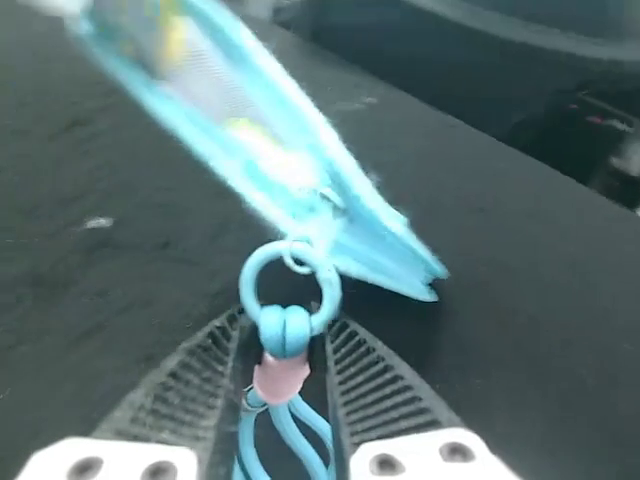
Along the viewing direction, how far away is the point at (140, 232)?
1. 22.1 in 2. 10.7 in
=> 2
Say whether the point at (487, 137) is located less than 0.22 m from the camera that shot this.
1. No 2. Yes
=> 1
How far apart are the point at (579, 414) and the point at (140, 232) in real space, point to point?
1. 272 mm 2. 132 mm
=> 1
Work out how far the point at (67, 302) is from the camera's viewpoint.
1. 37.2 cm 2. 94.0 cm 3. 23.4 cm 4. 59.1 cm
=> 3
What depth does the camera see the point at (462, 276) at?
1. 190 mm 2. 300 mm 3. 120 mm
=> 2
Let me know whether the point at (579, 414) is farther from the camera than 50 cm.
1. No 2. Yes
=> 1
